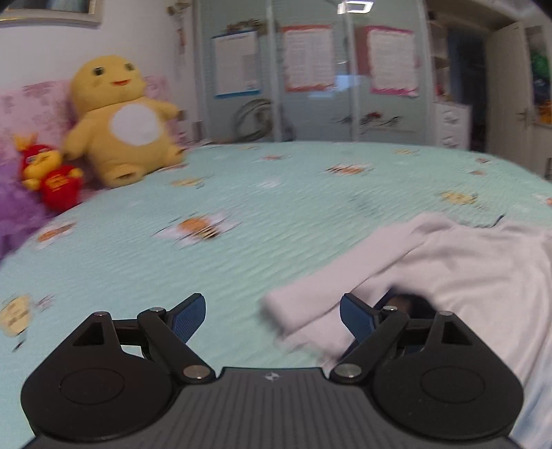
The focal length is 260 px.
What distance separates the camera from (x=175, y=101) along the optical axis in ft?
5.631

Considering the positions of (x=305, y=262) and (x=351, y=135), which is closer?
(x=305, y=262)

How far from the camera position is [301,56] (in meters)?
1.750

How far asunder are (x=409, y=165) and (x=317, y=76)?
4.918ft

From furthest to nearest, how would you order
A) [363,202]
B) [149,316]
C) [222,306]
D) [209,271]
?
[363,202] > [209,271] > [222,306] > [149,316]

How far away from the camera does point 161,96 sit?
4.215 feet

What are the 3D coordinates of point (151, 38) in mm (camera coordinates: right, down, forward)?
(-837, -1358, 1249)

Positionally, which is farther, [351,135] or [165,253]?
[351,135]

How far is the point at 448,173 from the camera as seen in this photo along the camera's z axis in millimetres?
667

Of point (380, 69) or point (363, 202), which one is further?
point (380, 69)

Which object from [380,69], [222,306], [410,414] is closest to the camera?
[410,414]

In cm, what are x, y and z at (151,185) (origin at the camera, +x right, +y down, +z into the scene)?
(-37.2, -14.9, 72.6)

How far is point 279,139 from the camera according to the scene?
211.9 centimetres

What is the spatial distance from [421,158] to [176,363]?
41.11 inches

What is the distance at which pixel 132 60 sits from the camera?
115.7cm

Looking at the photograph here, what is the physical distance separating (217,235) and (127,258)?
0.492ft

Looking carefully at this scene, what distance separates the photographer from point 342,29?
61.17 inches

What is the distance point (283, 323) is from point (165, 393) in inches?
7.15

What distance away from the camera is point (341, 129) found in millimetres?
1970

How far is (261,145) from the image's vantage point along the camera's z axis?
1.229 meters

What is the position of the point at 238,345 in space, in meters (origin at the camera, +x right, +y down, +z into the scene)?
(-0.029, 0.097, 0.208)

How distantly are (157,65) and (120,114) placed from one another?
1002 millimetres

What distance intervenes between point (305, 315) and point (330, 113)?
2.065m
